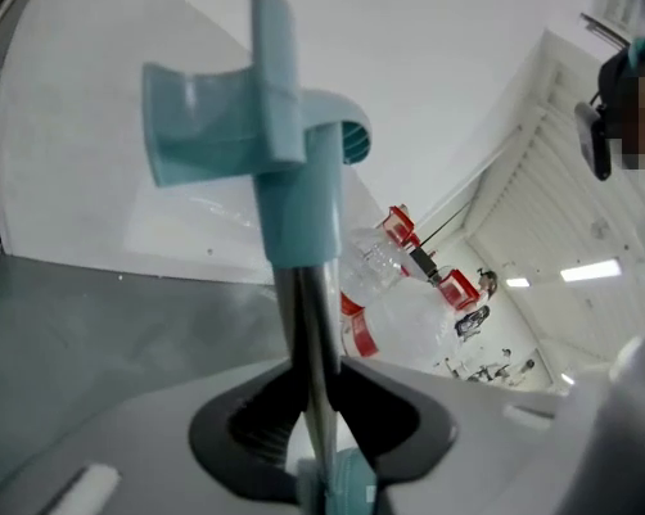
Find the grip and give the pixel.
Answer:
(269, 132)

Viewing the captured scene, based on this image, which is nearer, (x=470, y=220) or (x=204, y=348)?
(x=204, y=348)

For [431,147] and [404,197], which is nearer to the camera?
[431,147]

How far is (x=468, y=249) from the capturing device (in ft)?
14.64

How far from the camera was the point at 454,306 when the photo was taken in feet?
1.63

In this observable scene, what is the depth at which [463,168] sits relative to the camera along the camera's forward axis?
135.0cm

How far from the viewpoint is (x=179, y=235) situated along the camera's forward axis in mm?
383

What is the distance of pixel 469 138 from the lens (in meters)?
1.01

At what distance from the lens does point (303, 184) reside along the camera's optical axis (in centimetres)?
5.4

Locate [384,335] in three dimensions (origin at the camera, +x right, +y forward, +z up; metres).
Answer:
(0.174, 0.503, -0.216)

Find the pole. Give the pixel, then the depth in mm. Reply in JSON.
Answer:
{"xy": [305, 322], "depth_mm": 70}

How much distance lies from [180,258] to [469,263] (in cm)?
575.3

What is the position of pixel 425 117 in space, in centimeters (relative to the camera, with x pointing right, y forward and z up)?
(46.3, 70.6, 62.1)

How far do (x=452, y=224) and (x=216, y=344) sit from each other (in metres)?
4.50

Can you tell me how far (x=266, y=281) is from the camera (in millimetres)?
722

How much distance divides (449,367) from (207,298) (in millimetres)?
5777

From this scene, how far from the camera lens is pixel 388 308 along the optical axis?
54.1 centimetres

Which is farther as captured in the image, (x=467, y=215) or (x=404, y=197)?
(x=467, y=215)

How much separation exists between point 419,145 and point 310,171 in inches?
42.34
